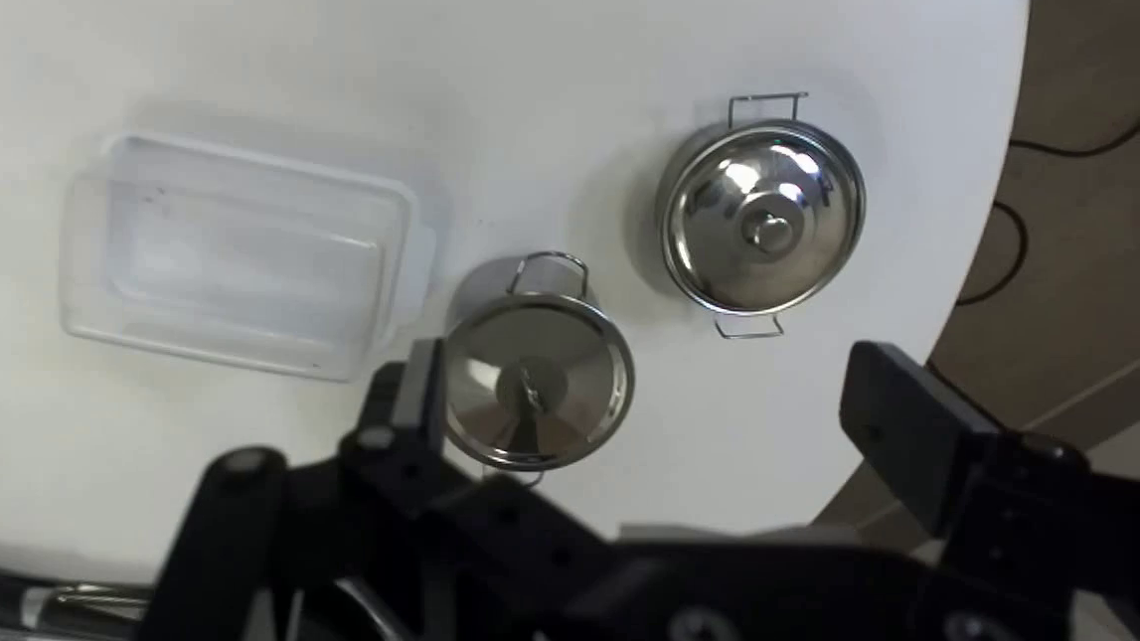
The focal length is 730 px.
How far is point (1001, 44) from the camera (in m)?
0.365
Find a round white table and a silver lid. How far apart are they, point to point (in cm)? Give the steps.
Round white table: at (463, 35), depth ≈ 36.5 cm
Silver lid: at (741, 254), depth ≈ 35.5 cm
Offset across the image ≈ 17.5 cm
Depth offset = 36.5 - 35.5 = 1.0 cm
Total distance = √(offset across the image² + depth offset²) = √(17.5² + 1.0²) = 17.5 cm
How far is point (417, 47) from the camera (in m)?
0.368
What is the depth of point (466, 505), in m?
0.093
